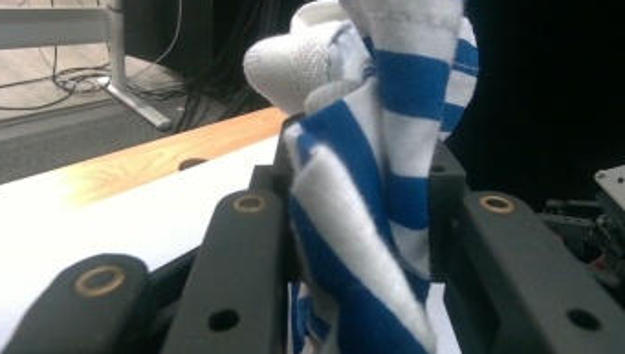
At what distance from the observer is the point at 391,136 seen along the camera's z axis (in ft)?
0.238

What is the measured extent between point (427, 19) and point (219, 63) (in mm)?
2077

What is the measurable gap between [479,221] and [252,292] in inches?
1.75

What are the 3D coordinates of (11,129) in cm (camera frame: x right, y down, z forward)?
(-116.8, -18.5, 157.4)

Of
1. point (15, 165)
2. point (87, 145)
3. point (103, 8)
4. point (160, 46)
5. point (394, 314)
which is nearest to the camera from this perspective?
point (394, 314)

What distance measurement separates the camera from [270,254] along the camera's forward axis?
0.217ft

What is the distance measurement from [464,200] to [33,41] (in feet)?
6.489

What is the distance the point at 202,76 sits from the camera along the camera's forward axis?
2066mm

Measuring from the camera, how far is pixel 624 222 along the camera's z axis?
32.3 cm

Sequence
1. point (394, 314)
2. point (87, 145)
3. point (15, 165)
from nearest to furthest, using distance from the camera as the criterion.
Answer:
point (394, 314) → point (15, 165) → point (87, 145)

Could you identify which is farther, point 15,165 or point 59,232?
point 15,165

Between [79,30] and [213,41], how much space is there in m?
0.565

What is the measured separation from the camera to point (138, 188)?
0.449 m

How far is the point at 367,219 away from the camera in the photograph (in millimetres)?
69

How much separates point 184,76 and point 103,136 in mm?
591

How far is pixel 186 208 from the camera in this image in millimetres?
438

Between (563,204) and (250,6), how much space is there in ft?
5.603

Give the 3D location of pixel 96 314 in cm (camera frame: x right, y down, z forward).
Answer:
(-2.9, 1.9, 5.4)

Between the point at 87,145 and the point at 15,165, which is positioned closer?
the point at 15,165

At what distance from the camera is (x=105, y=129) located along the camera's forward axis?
172.7 cm

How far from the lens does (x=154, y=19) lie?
1951 millimetres

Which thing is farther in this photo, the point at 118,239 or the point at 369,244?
the point at 118,239

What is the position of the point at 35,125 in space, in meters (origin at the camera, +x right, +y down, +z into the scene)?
(-1.118, -0.207, 1.634)
